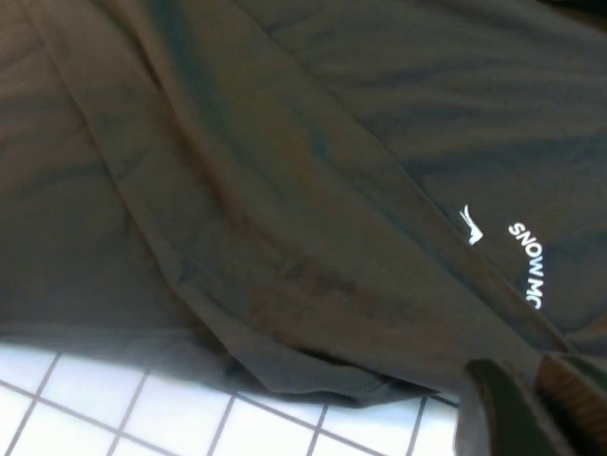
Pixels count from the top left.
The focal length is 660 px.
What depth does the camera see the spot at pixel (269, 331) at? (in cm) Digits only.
36.7

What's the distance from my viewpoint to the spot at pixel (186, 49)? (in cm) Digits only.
42.8

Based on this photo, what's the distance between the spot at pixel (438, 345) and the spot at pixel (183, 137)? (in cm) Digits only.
19.6

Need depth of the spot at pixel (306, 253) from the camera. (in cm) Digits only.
38.4

